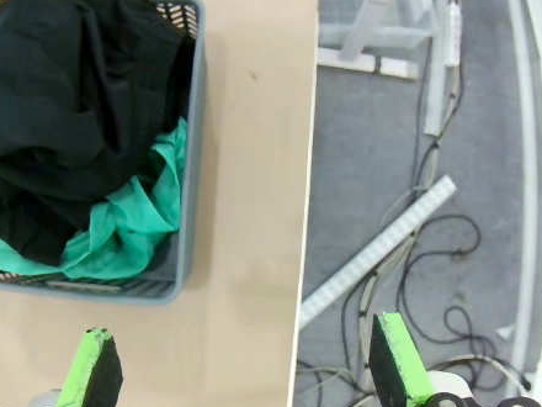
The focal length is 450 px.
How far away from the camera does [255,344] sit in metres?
0.50

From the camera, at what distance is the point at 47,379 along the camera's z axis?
48.8 centimetres

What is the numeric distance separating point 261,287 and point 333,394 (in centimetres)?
104.1

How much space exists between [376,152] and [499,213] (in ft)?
1.67

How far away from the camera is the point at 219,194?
20.42 inches

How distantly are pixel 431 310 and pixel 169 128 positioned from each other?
1274 mm

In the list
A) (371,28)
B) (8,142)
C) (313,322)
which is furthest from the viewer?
(313,322)

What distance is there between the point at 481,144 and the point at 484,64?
0.32 metres

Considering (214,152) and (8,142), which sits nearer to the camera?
(8,142)

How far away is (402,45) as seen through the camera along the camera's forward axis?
4.816 ft

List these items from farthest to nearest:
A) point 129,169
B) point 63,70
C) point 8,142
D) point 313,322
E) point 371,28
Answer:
point 313,322, point 371,28, point 129,169, point 63,70, point 8,142

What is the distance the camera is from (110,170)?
350 mm

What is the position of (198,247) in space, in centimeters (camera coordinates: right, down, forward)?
(-8.3, 5.0, 51.0)

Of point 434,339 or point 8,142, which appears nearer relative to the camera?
point 8,142

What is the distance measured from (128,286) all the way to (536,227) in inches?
58.81

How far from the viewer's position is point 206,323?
502 millimetres

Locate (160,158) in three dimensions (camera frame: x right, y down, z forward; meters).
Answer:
(-0.103, -0.043, 0.411)

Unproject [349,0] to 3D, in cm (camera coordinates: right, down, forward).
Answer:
(27.7, -71.5, 145.7)

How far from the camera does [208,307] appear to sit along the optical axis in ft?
1.66

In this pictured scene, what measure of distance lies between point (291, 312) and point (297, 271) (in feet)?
0.16

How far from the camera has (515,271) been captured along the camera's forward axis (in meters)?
1.45

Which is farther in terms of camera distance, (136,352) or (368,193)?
(368,193)

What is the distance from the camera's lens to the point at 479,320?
1430 millimetres
